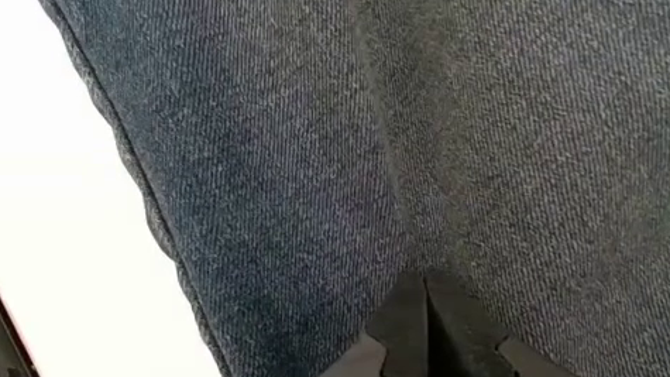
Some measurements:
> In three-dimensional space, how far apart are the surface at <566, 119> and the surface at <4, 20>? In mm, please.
about 161 millimetres
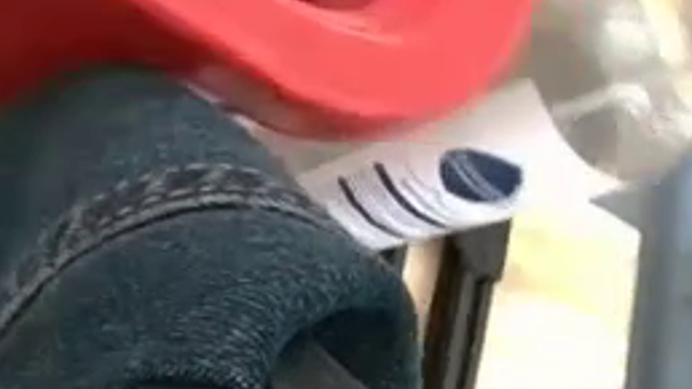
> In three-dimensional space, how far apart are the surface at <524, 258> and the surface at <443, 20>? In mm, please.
about 342 millimetres
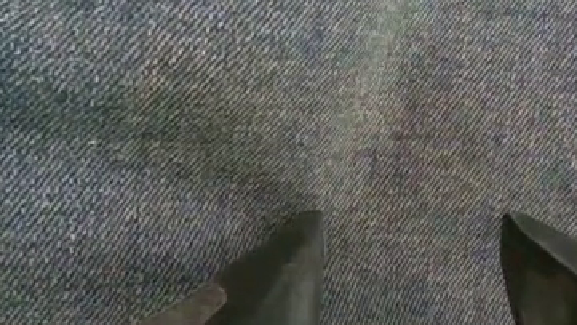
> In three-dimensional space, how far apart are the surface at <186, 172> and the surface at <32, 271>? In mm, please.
about 35 millimetres
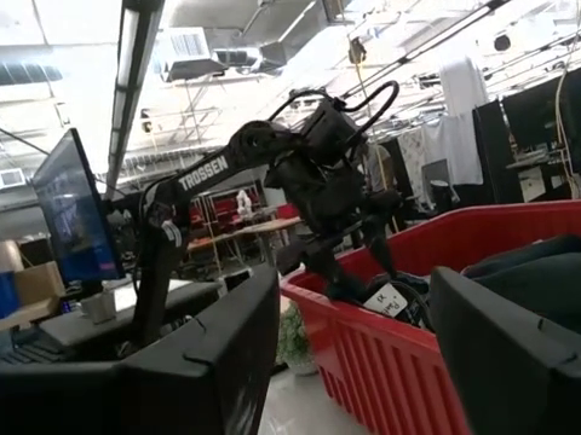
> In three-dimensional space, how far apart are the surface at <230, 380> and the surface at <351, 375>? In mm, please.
about 503 millimetres
